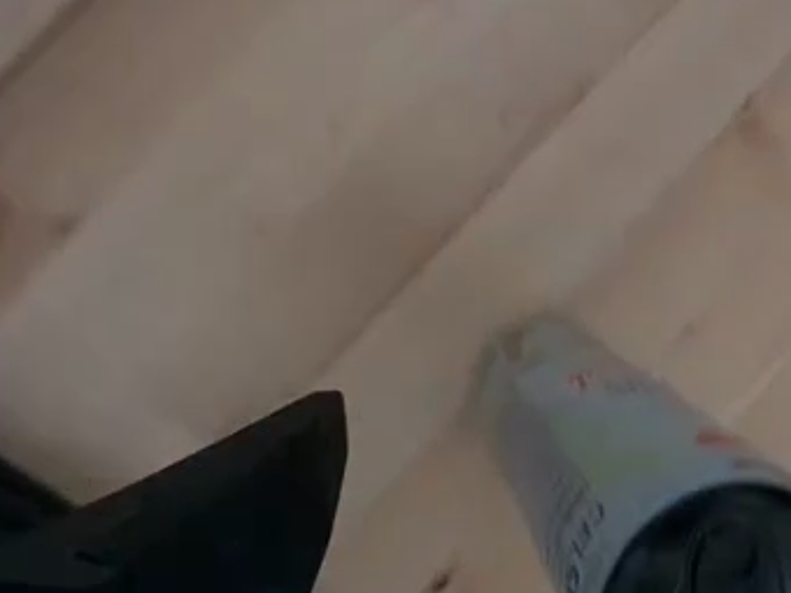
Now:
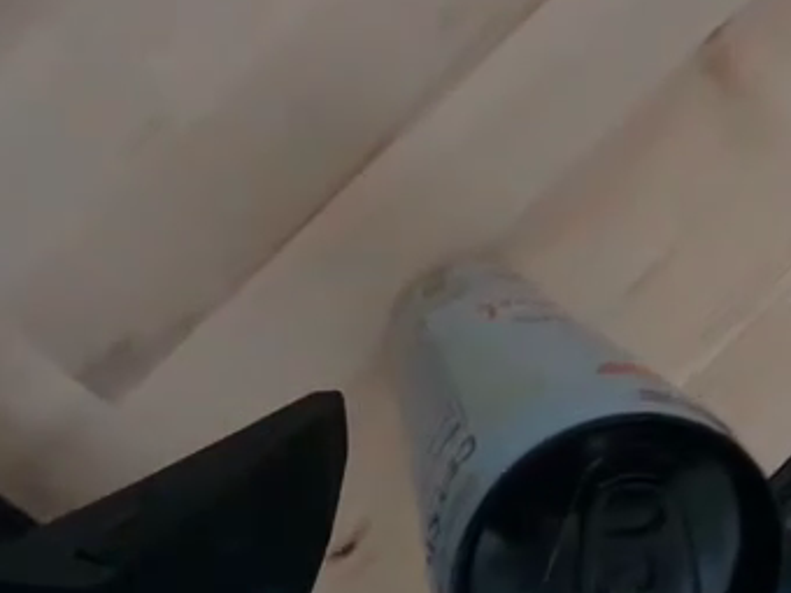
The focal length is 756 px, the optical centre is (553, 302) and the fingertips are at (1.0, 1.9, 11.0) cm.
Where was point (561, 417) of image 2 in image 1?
[673, 487]
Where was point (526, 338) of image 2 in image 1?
[626, 411]
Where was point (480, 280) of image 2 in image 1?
[560, 345]
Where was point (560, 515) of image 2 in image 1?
[677, 566]
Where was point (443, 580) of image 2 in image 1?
out of view
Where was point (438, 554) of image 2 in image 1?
out of view
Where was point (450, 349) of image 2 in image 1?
[556, 421]
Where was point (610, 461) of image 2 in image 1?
[712, 521]
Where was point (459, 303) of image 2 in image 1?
[546, 369]
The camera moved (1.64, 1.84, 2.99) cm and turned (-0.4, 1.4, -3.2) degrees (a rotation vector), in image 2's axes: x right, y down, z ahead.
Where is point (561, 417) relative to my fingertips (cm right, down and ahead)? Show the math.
Match in image 1: (673, 487)
Lens distortion: small
With the camera's turn undone = (673, 487) rotated by (0.4, -1.4, 3.2) degrees = (644, 487)
Shift in x = 644 - 561 = 83 px
Pixels from centre = 644 - 553 = 91 px
Depth = (focal length * move right - pixels from centre * move ahead) / shift = (756 * 1.64 - 91 * 2.99) / 83 = (1239.84 - 272.09) / 83 = 967.75 / 83 = 11.7 cm
Right of the camera = (x - centre x) * depth / focal length = (561 - 553) * 11.7 / 756 = 0.1 cm
Down from the camera = (y - centre y) * depth / focal length = (417 - 302) * 11.7 / 756 = 1.8 cm
Offset = (right, down, depth) - fingertips = (0.1, 1.8, 11.7) - (1.0, 1.9, 11.0) = (-0.9, -0.1, 0.7) cm
Between the fingers? maybe
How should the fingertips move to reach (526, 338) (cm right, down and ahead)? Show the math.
Match in image 1: (626, 411)
Lens distortion: small
With the camera's turn undone = (626, 411) rotated by (0.4, -1.4, 3.2) degrees = (601, 409)
Shift in x = 601 - 526 = 75 px
Pixels from centre = 601 - 553 = 48 px
Depth = (focal length * move right - pixels from centre * move ahead) / shift = (756 * 1.64 - 48 * 2.99) / 75 = (1239.84 - 143.52) / 75 = 1096.32 / 75 = 14.6 cm
Right of the camera = (x - centre x) * depth / focal length = (526 - 553) * 14.6 / 756 = -0.5 cm
Down from the camera = (y - centre y) * depth / focal length = (338 - 302) * 14.6 / 756 = 0.7 cm
Offset = (right, down, depth) - fingertips = (-0.5, 0.7, 14.6) - (1.0, 1.9, 11.0) = (-1.5, -1.2, 3.6) cm
Between the fingers? no
